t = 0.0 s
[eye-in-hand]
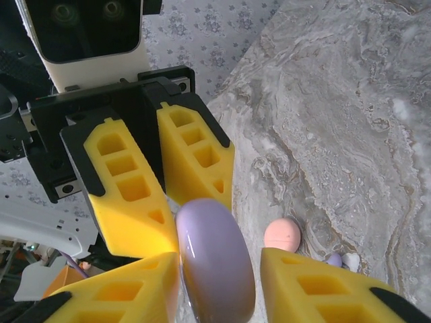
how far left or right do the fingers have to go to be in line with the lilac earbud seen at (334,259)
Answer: right by 123mm
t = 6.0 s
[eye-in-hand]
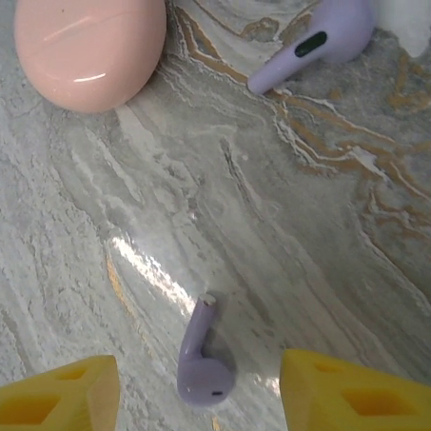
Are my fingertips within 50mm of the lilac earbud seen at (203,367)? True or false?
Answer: true
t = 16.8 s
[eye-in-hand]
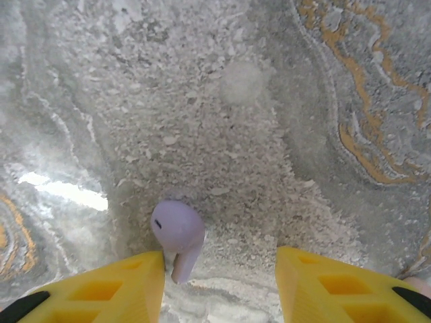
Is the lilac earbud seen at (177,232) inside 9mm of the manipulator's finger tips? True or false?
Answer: false
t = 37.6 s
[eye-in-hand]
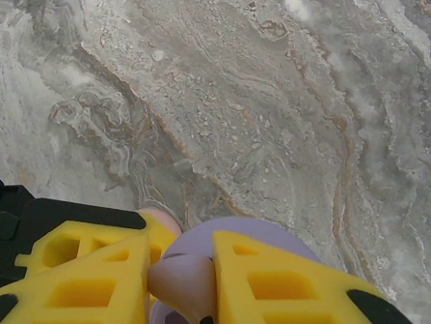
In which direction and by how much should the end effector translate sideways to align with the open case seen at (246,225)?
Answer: right by 19mm
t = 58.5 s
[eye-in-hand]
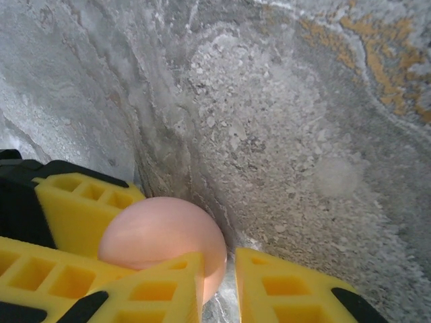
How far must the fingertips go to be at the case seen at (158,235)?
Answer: 23mm
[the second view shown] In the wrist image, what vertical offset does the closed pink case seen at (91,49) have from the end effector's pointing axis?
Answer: up by 73mm
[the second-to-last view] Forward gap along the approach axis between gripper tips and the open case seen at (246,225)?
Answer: 12mm
